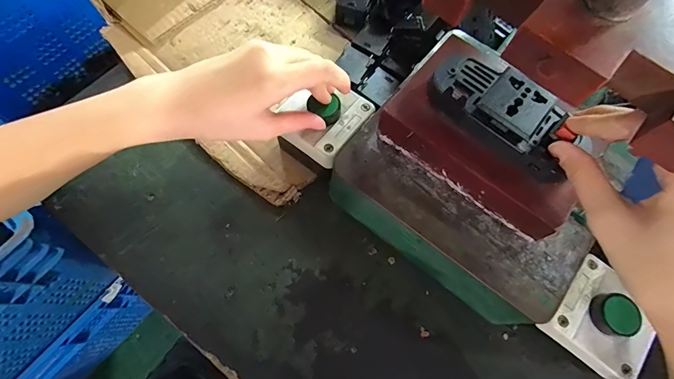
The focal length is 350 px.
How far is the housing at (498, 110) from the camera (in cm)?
23.6
